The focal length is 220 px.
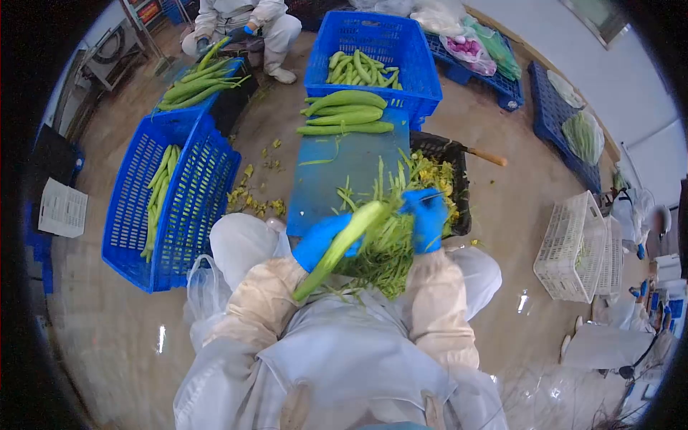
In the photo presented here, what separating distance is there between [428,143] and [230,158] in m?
0.876

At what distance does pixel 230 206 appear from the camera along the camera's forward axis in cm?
88.7

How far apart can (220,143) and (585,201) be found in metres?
1.957

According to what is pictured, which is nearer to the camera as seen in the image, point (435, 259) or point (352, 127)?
point (435, 259)

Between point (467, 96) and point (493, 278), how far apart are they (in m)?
1.170

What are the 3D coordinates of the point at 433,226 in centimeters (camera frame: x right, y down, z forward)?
(13.4, -0.4, 39.5)

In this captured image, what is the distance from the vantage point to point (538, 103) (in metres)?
1.070

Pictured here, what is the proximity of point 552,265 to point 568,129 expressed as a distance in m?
1.034

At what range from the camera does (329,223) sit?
410mm

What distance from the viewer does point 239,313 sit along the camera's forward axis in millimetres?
316

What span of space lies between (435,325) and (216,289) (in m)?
0.723

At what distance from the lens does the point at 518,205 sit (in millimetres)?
1015

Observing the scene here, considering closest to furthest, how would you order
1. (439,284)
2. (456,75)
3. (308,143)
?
(439,284) < (308,143) < (456,75)

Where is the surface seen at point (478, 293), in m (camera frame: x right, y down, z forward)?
(0.281, 0.153, 0.458)

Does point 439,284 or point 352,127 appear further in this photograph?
point 352,127

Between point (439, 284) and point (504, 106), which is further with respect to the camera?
point (504, 106)

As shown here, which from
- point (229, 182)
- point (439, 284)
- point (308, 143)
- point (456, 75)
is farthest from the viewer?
point (456, 75)

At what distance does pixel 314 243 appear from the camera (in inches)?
15.73

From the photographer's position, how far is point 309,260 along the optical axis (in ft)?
1.281

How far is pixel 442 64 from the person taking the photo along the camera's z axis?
1.029 metres

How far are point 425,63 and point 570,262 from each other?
1.226m

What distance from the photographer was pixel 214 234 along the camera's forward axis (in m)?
0.405

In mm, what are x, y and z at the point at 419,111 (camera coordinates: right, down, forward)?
(223, -445, 725)
